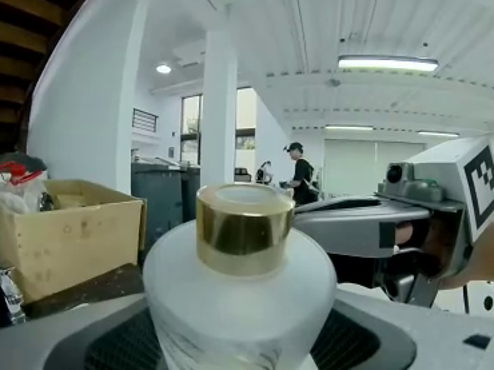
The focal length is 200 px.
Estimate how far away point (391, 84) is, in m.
2.550
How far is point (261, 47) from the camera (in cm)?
231.5
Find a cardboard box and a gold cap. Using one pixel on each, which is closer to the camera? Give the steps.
Cardboard box: pixel (72, 237), depth: about 55.9 cm
Gold cap: pixel (246, 229), depth: about 6.7 cm
Compare the depths: 6.7 < 55.9
Closer: gold cap
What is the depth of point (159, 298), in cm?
7.6
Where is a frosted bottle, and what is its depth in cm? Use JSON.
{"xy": [236, 311], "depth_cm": 6.7}
